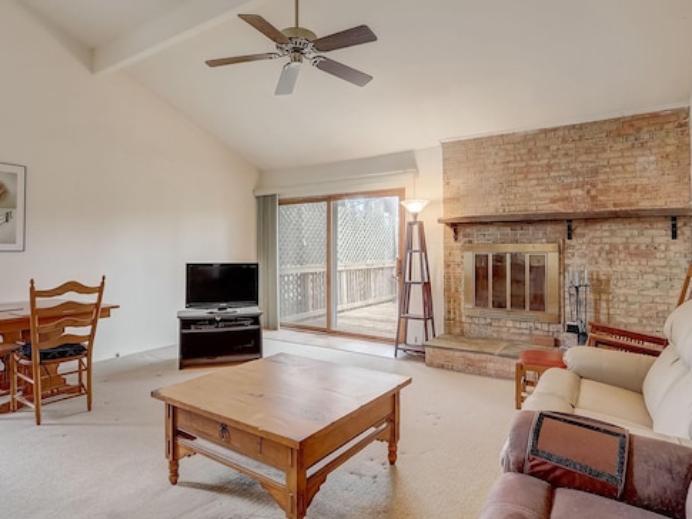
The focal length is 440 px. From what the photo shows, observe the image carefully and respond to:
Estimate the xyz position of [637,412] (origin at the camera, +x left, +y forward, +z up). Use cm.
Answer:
(-135, 208, -71)

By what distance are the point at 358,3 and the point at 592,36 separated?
1731mm

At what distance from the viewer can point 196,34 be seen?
3830 mm

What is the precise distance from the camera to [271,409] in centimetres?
202

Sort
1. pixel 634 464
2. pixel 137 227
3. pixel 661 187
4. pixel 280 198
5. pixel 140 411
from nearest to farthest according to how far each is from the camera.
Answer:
pixel 634 464
pixel 140 411
pixel 661 187
pixel 137 227
pixel 280 198

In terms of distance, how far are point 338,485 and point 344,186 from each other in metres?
3.97

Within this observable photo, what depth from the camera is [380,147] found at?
5181 millimetres

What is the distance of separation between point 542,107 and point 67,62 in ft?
15.3

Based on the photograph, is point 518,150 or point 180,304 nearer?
point 518,150

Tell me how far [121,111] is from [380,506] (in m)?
4.66

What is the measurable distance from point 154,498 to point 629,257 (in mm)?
4123

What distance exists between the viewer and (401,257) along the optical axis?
528 centimetres

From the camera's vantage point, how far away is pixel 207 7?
3.38m

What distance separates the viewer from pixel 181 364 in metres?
4.33

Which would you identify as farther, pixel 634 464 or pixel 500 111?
pixel 500 111

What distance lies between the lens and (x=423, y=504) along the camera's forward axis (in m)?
2.09

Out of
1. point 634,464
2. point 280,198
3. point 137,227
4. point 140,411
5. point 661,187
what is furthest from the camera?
point 280,198

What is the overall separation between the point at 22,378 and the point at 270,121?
11.4 ft

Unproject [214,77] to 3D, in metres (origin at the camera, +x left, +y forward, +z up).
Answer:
(1.38, 4.48, 1.91)

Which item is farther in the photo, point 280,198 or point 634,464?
point 280,198

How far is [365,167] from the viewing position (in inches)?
214

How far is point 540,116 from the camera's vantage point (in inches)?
164

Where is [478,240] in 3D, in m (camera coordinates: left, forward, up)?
(-1.41, 4.69, 0.21)
